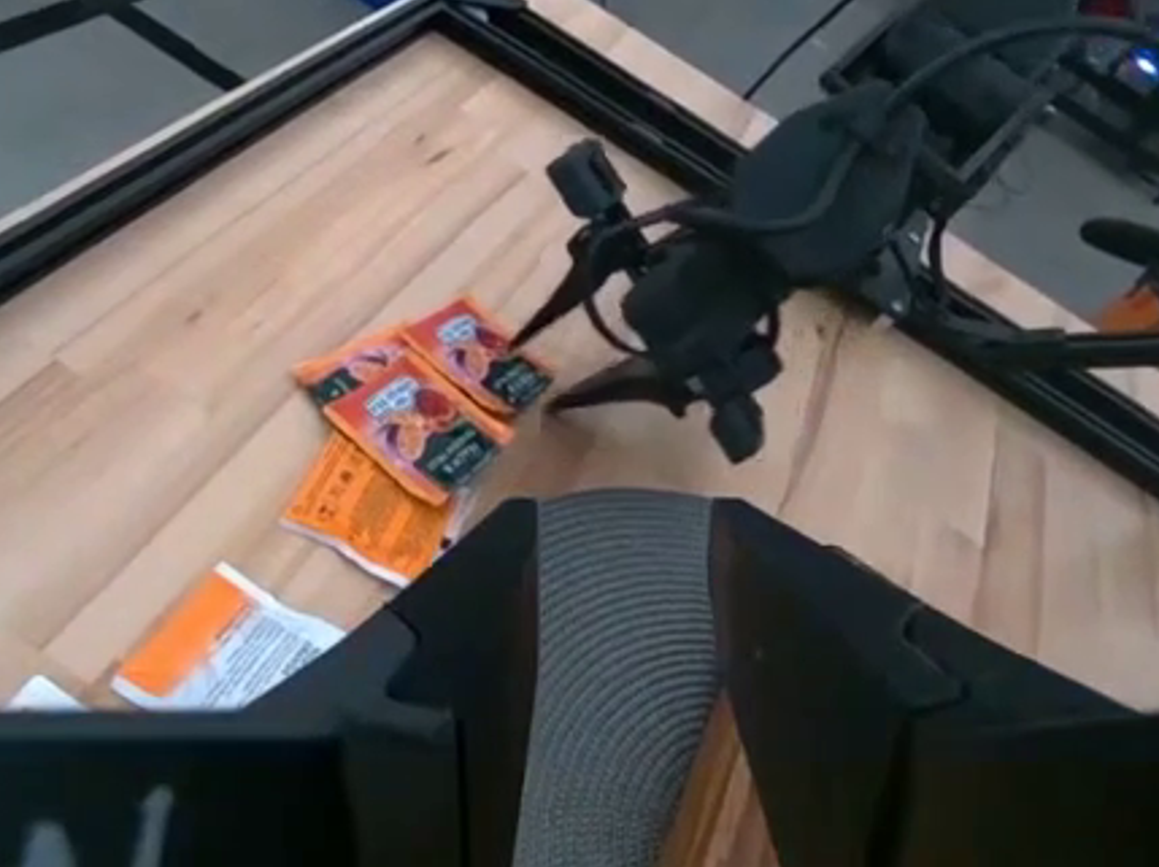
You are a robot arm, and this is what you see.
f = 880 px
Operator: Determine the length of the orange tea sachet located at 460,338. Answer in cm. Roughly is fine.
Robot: Around 7 centimeters, longest side.
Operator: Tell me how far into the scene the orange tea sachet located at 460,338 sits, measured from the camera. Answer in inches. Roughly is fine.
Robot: Close to 19 inches.
